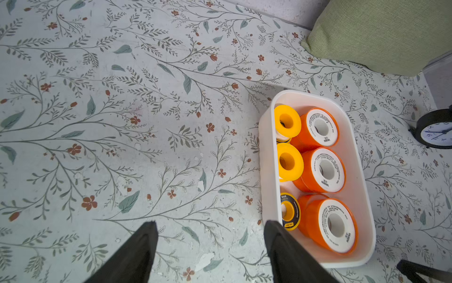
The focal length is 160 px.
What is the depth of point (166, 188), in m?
0.241
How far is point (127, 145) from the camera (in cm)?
24.5
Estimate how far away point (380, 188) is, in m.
0.337
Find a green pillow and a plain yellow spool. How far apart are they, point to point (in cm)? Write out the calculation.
Green pillow: pixel (389, 35), depth ≈ 33.6 cm
Plain yellow spool: pixel (291, 165), depth ≈ 26.4 cm
Gap in the image plane ≈ 34.8 cm
Depth gap = 33.6 - 26.4 = 7.2 cm
Straight-line distance = √(gap in the image plane² + depth gap²) = √(34.8² + 7.2²) = 35.5 cm
